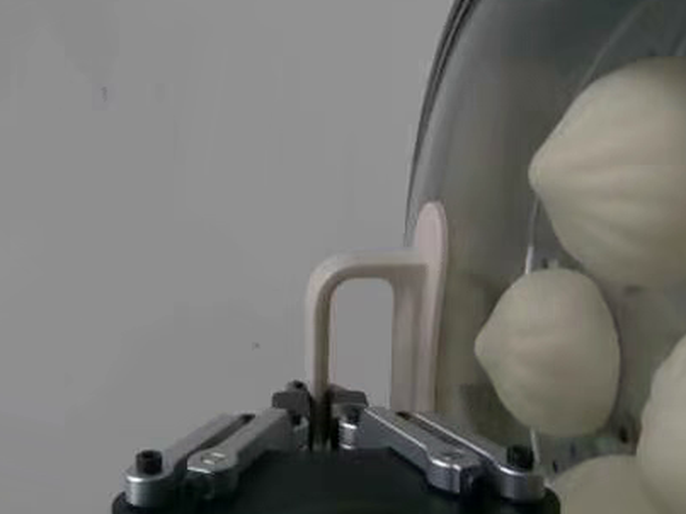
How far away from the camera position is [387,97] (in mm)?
489

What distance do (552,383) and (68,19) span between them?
0.46 m

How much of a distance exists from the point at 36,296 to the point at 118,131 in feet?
0.54

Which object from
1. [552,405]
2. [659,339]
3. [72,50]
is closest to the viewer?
[659,339]

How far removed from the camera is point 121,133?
47.0 centimetres

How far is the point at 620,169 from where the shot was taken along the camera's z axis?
180mm

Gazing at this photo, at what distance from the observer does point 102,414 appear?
492 millimetres

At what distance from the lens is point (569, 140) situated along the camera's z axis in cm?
19.6

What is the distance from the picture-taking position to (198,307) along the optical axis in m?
0.49

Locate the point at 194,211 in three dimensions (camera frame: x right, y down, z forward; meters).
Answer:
(-0.131, -0.040, 0.482)

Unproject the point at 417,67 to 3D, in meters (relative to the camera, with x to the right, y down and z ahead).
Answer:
(0.063, -0.162, 0.489)

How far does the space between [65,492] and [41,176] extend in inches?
11.58

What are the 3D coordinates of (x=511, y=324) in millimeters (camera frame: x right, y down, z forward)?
(76, 31, 263)

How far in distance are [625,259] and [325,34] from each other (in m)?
0.36

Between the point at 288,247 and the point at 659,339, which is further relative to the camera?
the point at 288,247

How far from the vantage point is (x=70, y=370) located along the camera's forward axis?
485 millimetres

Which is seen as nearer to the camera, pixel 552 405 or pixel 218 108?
pixel 552 405

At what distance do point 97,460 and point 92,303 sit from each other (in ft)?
0.48

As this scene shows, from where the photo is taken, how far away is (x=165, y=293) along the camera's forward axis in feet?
1.59

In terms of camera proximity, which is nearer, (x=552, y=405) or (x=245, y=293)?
(x=552, y=405)

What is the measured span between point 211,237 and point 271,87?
0.14m

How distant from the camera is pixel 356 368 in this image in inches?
20.02

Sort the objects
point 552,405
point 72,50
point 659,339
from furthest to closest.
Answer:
point 72,50, point 552,405, point 659,339
